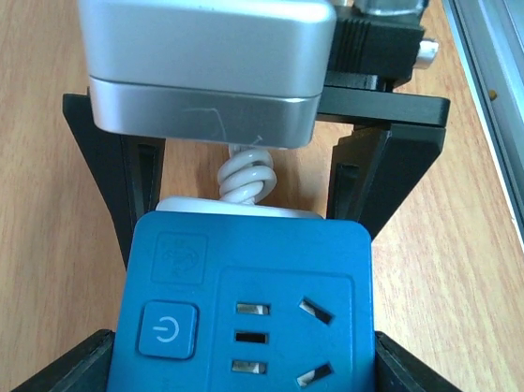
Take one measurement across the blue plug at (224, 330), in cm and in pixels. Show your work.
Actual size ~ 5.7 cm
Edge pixels: (117, 330), (373, 330)
Apparent size = 373 - 117 = 256 px
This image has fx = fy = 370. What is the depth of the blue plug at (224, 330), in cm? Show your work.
Distance from the camera = focal length * actual size / apparent size = 370 * 5.7 / 256 = 8.2 cm
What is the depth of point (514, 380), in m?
0.18
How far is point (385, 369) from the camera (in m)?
0.08
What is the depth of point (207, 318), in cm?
8.3
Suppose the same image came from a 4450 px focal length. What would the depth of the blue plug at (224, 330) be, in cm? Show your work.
Distance from the camera = focal length * actual size / apparent size = 4450 * 5.7 / 256 = 99.1 cm
